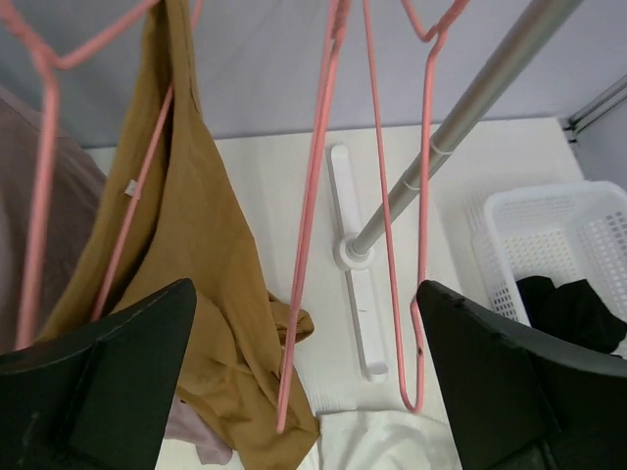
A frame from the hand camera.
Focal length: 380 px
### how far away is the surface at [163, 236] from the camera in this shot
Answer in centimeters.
28.0

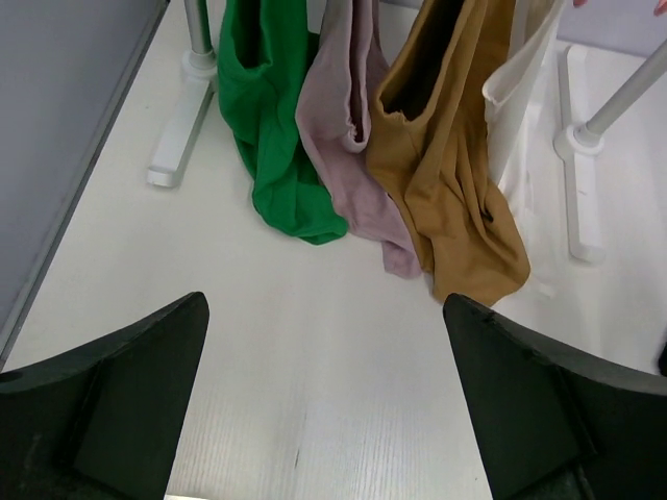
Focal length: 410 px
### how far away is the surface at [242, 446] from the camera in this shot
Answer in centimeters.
37.1

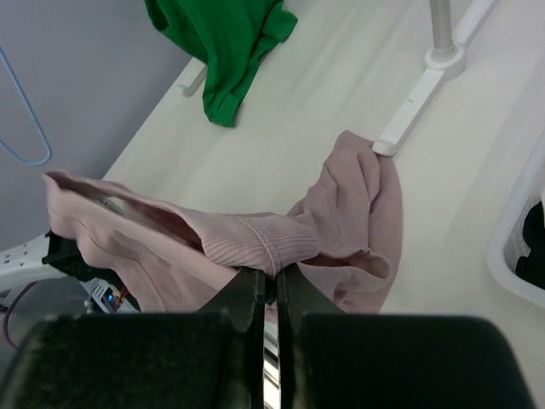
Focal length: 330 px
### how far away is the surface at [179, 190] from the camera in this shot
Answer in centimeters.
66.0

